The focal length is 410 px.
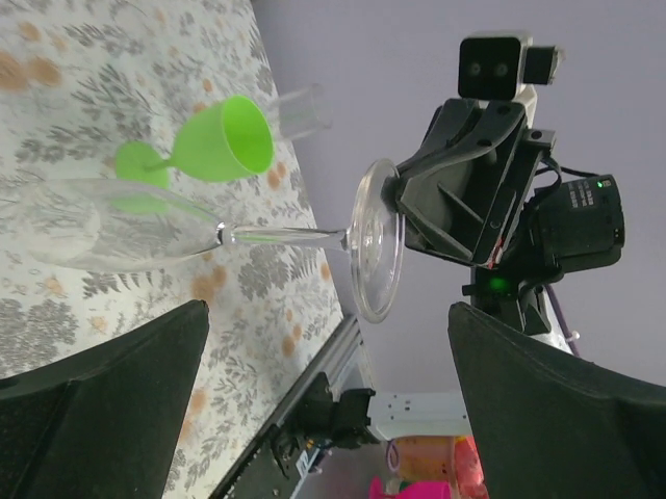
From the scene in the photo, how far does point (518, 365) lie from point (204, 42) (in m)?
0.69

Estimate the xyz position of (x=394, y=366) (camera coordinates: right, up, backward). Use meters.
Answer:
(0.146, -0.275, -0.996)

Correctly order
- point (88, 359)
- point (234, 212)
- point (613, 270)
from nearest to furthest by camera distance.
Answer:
point (88, 359) < point (234, 212) < point (613, 270)

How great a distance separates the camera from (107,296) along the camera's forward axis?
43.1 centimetres

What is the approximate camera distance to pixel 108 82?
46.8cm

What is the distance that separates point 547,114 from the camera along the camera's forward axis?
695 millimetres

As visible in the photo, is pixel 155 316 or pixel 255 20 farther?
pixel 255 20

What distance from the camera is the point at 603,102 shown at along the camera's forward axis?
2.167 ft

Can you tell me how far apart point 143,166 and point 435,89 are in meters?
0.53

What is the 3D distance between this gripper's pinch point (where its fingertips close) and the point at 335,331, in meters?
0.78

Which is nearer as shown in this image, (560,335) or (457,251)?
(457,251)

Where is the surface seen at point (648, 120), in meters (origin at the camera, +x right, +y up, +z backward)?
(0.505, 0.218, -0.645)

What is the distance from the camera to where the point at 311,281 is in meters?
0.83

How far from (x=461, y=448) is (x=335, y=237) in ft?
3.09

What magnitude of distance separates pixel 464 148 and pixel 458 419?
453mm

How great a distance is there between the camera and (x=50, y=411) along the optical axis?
2.62 inches

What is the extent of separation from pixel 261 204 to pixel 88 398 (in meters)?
0.65

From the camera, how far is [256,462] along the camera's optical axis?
1.958ft

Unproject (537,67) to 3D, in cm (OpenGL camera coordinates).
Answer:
(13.2, 12.3, -26.2)

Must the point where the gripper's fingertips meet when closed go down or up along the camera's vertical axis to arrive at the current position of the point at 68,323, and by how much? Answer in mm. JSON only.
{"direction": "down", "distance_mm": 49}

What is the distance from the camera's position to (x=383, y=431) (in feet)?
2.04

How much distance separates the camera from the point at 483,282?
1.152ft

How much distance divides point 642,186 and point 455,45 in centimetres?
40.2

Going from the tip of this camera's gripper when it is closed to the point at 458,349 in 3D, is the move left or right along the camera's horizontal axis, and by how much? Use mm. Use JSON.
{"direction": "right", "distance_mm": 46}

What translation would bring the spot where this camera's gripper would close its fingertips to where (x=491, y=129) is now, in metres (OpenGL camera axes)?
(0.095, 0.092, -0.087)

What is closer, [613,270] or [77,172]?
[77,172]

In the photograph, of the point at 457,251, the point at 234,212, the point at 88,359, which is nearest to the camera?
the point at 88,359
